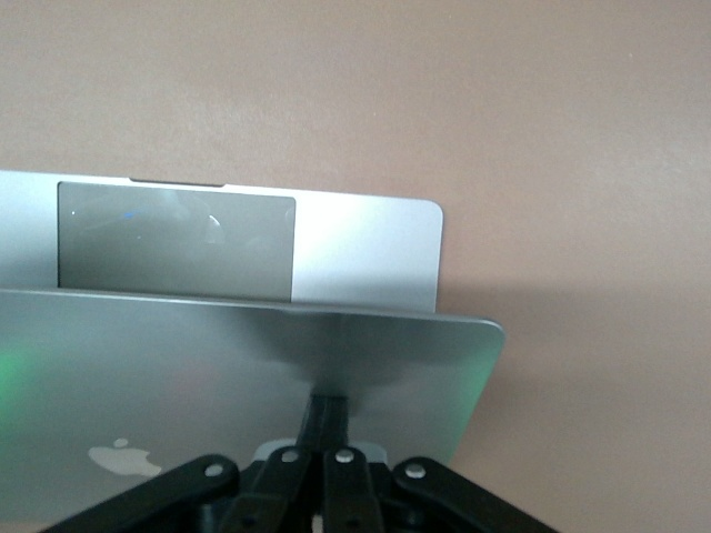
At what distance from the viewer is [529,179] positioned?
25.4 cm

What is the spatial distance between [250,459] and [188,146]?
0.174 m

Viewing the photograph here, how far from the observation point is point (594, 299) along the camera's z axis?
0.262 meters

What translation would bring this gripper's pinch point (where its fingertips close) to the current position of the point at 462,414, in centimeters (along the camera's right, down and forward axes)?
(5.2, -0.2, 0.4)

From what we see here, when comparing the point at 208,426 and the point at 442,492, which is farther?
the point at 208,426

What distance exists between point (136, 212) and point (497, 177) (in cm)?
21.0

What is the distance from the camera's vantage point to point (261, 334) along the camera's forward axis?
0.492 ft

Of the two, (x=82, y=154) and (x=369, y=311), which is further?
(x=82, y=154)

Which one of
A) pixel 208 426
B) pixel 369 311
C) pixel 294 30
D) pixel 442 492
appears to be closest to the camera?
pixel 442 492

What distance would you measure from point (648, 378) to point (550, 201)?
12.9 cm

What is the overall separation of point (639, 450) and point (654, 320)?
0.085 meters

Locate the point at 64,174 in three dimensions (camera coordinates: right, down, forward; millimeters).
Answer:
(-170, -54, 246)

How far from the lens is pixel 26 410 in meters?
0.171

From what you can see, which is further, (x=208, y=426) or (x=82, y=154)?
(x=82, y=154)

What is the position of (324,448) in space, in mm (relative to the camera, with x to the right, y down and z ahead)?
(-10, 53, 126)

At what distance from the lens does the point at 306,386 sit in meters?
0.161

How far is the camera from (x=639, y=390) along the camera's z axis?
0.269 metres

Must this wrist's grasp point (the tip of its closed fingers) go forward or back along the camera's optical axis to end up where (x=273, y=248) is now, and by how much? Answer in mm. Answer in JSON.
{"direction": "forward", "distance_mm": 82}

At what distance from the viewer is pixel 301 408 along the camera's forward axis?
16.6 cm

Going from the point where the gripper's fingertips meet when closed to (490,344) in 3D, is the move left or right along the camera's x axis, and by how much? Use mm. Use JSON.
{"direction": "right", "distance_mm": 57}

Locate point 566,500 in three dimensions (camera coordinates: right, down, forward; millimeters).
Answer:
(134, 150, 275)

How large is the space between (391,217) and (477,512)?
0.173 metres

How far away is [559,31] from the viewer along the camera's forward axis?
0.807 feet

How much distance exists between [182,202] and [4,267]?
11.0 cm

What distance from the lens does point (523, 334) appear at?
0.863 ft

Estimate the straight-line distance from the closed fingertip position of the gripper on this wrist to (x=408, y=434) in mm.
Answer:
33

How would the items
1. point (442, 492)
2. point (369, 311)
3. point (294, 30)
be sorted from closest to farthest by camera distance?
point (442, 492)
point (369, 311)
point (294, 30)
